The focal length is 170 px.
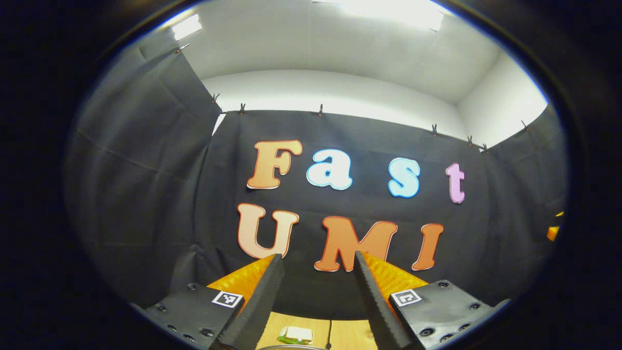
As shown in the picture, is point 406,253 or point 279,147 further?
point 279,147

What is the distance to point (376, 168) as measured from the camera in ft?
2.322

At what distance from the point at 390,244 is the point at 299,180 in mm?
514

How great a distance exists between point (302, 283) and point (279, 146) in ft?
2.450

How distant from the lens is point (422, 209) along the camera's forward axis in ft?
2.029

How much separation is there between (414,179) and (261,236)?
76.3 centimetres

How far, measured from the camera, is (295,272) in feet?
1.983

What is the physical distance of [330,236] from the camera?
63.7 centimetres

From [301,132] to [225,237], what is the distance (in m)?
0.722

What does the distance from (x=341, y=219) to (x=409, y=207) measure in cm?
31.9

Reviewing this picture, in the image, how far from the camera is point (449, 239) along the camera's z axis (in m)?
0.525

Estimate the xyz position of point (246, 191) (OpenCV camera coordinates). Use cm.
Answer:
(-31.1, 9.0, 74.4)

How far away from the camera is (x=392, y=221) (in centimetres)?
62.4

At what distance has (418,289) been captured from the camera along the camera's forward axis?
0.065m

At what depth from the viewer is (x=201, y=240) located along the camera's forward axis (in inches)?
25.63

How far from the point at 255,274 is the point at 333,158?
67.7 cm

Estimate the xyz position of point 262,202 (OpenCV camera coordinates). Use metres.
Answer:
(-0.223, 0.143, 0.719)

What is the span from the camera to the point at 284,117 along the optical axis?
33.91 inches

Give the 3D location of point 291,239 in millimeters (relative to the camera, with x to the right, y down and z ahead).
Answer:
(-85, 310, 651)
